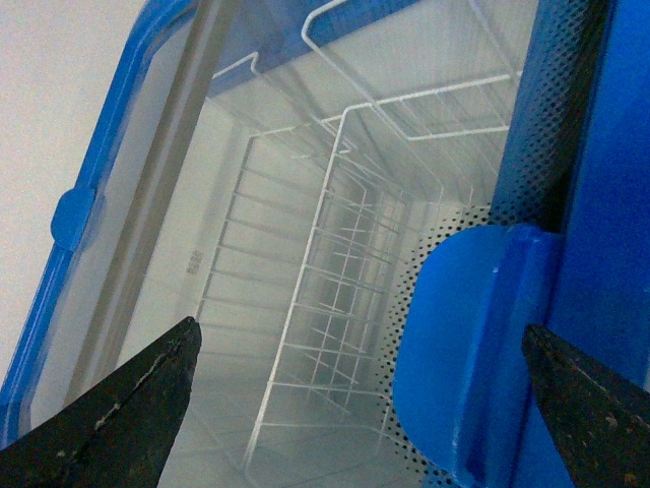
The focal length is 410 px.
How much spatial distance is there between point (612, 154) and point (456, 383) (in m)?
0.079

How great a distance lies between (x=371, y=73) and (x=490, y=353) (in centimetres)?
29.9

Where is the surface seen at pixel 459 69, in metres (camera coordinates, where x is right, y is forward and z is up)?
(0.102, 0.304, 0.136)

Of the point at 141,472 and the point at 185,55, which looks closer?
the point at 141,472

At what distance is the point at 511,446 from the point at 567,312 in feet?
0.130

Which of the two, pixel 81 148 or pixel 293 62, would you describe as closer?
pixel 293 62

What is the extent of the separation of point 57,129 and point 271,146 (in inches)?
10.84

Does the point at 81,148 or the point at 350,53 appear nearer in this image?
the point at 350,53

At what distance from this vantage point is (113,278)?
28.5cm

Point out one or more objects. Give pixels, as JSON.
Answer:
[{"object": "basket", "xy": [335, 306]}]

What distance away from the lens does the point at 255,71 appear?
16.28 inches

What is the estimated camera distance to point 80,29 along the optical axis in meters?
0.517

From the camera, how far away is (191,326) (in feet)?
0.312

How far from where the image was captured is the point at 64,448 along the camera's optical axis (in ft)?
0.197

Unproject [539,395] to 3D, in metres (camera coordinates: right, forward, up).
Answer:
(0.050, 0.094, -0.034)

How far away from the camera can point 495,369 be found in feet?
0.372

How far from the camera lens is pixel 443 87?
0.333 meters

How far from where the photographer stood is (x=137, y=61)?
48.7 centimetres
